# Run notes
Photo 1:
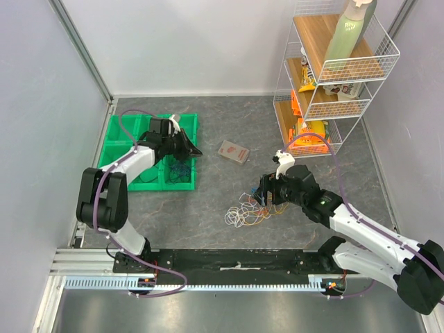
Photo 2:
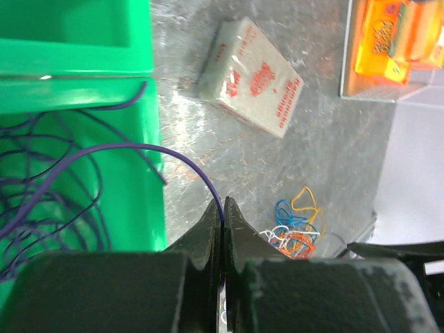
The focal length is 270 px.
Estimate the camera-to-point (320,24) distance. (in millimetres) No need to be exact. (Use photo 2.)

about 334 mm

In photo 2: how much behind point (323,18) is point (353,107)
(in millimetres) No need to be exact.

about 139 mm

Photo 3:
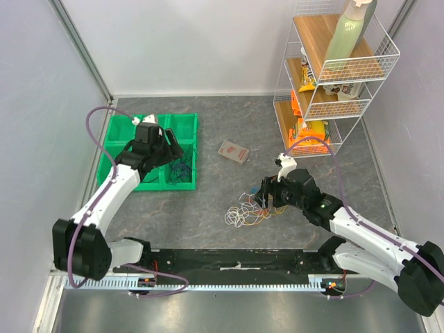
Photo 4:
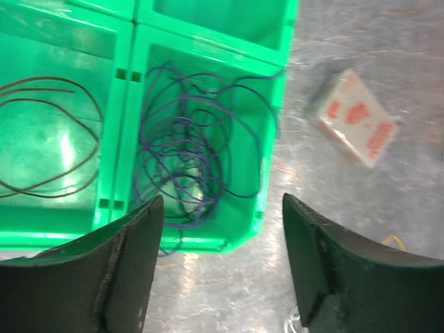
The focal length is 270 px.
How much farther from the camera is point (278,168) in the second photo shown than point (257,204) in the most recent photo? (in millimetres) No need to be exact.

121 mm

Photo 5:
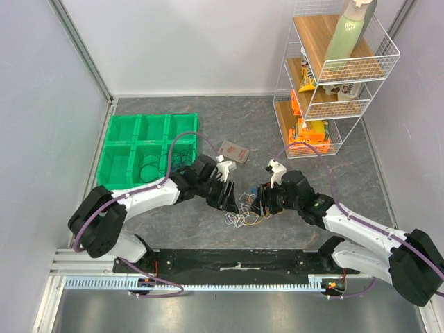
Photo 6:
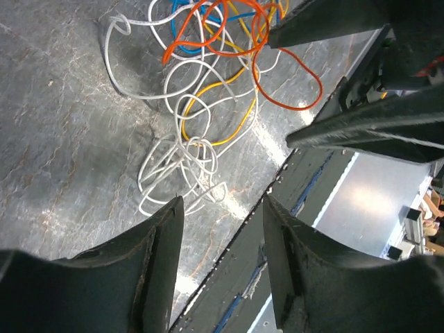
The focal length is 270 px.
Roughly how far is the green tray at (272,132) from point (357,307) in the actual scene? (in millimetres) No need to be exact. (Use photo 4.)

about 171 mm

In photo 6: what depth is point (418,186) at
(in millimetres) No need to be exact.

about 683 mm

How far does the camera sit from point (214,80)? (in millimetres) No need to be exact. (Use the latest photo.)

about 208 mm

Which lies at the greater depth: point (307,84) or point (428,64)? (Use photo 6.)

point (307,84)

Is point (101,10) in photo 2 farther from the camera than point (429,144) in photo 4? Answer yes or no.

no

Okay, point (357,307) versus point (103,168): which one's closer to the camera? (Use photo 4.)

point (357,307)

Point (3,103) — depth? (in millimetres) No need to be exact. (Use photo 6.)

about 131 mm

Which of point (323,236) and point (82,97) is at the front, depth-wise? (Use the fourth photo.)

point (323,236)

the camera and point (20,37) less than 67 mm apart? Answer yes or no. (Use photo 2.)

no

